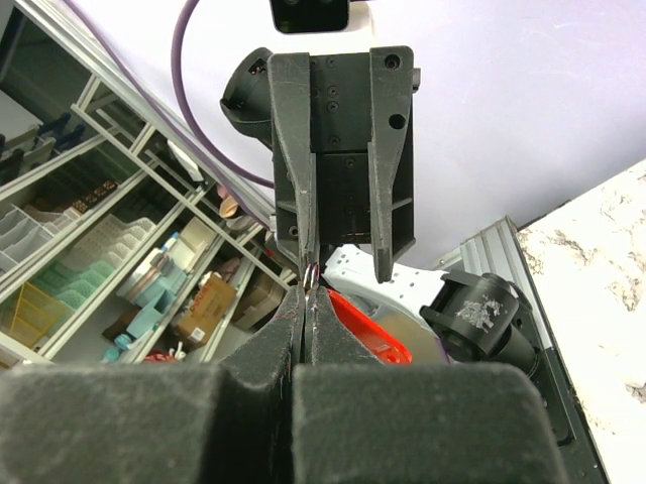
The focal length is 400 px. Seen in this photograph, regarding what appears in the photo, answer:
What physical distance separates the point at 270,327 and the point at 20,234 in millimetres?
2235

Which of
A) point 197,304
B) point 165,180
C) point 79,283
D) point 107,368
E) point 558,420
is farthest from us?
point 165,180

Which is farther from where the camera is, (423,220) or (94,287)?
(94,287)

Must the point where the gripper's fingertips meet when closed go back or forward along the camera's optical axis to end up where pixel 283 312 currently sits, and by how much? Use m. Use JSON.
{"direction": "back", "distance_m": 0.032}

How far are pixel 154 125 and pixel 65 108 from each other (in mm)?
2580

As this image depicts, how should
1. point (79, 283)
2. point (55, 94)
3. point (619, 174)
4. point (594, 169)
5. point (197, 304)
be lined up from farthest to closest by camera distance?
point (55, 94) > point (197, 304) > point (79, 283) > point (594, 169) > point (619, 174)

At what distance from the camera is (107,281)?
6.381ft

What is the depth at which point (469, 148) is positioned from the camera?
618 mm

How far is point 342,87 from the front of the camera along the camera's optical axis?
0.205 m

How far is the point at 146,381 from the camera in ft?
0.109

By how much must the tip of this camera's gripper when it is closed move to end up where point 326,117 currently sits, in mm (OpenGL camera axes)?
(6, 86, -59)

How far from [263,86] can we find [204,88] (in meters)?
0.403

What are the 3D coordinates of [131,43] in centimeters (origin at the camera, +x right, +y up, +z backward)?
(-29.8, 30.8, -60.1)

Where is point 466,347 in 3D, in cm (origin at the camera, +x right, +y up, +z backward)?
(14.2, -10.4, -39.6)

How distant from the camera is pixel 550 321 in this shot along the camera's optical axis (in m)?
0.478

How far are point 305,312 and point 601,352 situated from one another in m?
0.423

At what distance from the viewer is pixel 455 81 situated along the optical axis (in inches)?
22.15

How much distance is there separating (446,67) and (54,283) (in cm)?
202.9

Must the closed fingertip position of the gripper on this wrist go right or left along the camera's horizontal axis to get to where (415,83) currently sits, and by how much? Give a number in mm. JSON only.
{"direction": "right", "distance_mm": 51}

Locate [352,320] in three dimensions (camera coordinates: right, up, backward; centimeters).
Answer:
(1.0, -2.8, -14.5)

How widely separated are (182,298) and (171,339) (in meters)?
0.223

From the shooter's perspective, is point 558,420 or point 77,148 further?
point 77,148

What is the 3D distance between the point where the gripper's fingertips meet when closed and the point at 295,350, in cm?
6.0

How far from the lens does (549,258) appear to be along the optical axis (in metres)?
0.546

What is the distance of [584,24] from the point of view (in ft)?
1.636

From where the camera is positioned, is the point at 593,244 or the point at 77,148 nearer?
the point at 593,244

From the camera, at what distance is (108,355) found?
6.796 ft
